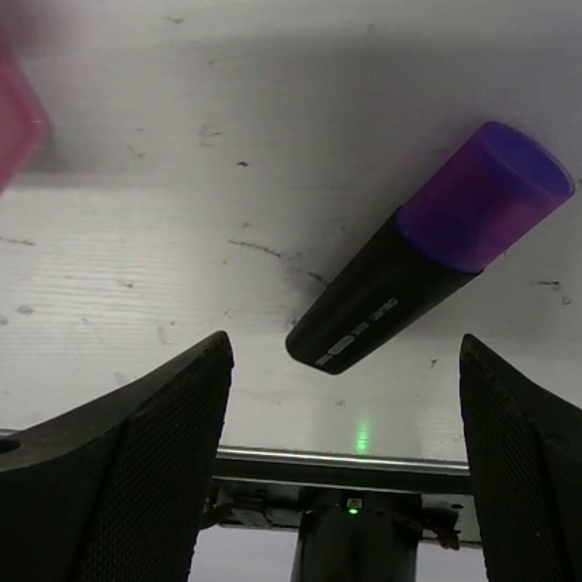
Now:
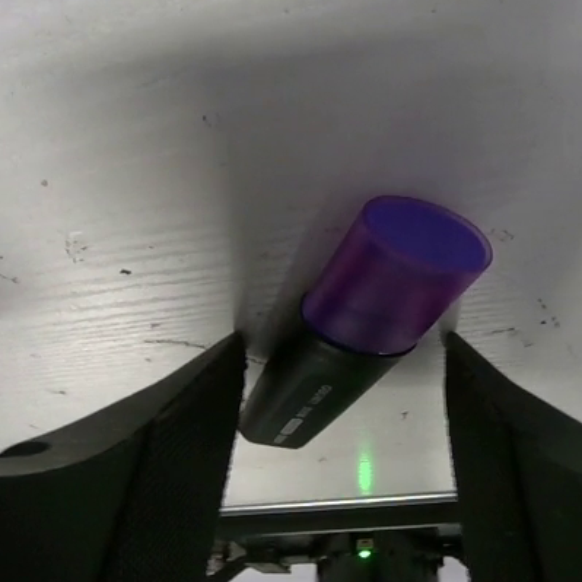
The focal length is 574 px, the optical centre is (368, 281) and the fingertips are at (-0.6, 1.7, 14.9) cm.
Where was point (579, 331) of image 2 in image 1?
out of view
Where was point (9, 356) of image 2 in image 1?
[98, 236]
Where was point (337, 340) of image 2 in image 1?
[423, 247]
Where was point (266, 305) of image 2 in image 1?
[352, 220]
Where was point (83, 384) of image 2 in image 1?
[153, 279]
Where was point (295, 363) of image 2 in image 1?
[372, 273]
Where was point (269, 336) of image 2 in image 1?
[343, 254]
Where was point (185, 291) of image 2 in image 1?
[287, 193]
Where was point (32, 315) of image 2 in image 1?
[140, 195]
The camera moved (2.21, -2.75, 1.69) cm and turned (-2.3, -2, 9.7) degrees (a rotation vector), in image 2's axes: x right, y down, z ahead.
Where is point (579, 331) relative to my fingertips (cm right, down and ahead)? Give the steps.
Match in image 1: out of view, so can't triangulate
Depth ~ 14.5 cm
Right of the camera = (x - centre x) * depth / focal length = (579 - 368) * 14.5 / 574 = 5.3 cm
Down from the camera = (y - centre y) * depth / focal length = (331 - 281) * 14.5 / 574 = 1.3 cm
Offset = (right, down, depth) - fingertips = (5.3, 1.3, 14.5) - (-0.6, 1.7, 14.9) = (5.9, -0.4, -0.4) cm
Between the fingers? no
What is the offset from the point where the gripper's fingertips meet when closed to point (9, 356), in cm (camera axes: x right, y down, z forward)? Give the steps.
Match in image 1: (98, 236)
Lens distortion: small
Without the rotation = (98, 236) rotated by (2.3, 2, -9.7) degrees = (116, 258)
Shift in x = 116 - 9 = 107 px
Pixels from centre = 116 - 368 = -252 px
Depth = (focal length * move right - pixels from centre * move ahead) / shift = (574 * 2.21 - (-252) * 1.69) / 107 = (1268.54 - (-425.88)) / 107 = 1694.42 / 107 = 15.8 cm
Right of the camera ~ -10.0 cm
Down from the camera ~ 2.1 cm
Offset = (right, down, depth) - fingertips = (-10.0, 2.1, 15.8) - (-0.6, 1.7, 14.9) = (-9.4, 0.4, 0.9) cm
Between the fingers? no
